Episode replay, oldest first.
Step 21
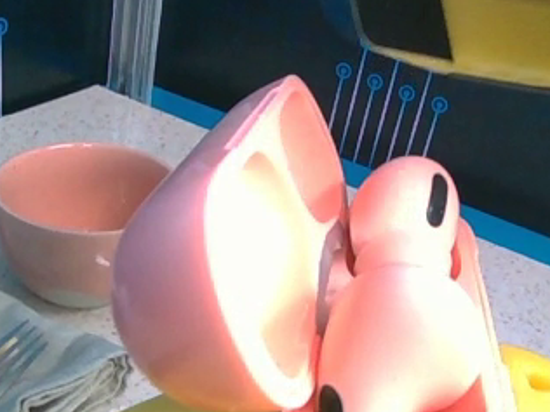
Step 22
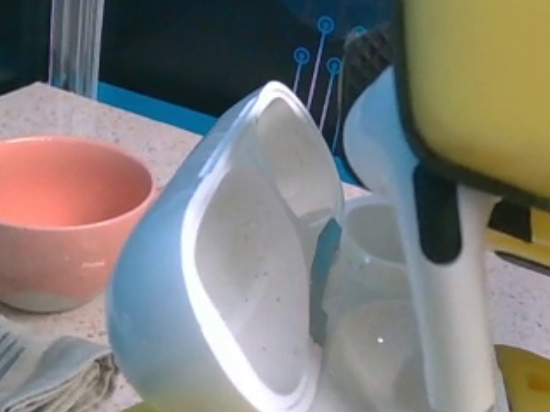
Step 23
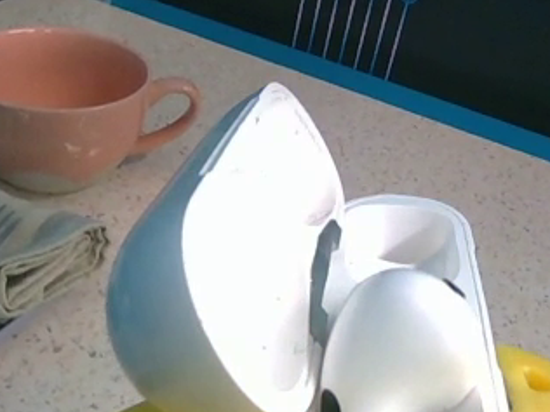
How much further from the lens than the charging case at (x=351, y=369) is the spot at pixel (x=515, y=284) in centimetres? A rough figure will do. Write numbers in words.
thirty-nine centimetres
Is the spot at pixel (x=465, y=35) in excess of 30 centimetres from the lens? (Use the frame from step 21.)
no
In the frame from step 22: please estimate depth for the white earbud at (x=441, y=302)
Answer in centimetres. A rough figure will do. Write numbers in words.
five centimetres
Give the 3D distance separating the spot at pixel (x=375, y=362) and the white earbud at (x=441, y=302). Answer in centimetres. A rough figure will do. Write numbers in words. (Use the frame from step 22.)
two centimetres
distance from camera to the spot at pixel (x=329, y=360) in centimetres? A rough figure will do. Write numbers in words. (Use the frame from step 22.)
seven centimetres
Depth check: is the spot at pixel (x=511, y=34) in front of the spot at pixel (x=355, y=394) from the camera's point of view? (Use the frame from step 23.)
no
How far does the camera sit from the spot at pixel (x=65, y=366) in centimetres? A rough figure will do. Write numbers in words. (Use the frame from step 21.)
thirty-nine centimetres
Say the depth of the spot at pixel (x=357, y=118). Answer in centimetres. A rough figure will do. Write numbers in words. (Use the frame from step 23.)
sixty-two centimetres
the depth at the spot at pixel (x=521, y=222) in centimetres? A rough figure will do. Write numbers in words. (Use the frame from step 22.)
seven centimetres
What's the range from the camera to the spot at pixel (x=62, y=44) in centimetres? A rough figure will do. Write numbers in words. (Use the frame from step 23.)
forty-nine centimetres
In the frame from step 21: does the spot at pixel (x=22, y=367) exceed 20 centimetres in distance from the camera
yes
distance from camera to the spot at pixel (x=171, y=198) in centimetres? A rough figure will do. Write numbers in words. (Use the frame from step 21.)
six centimetres
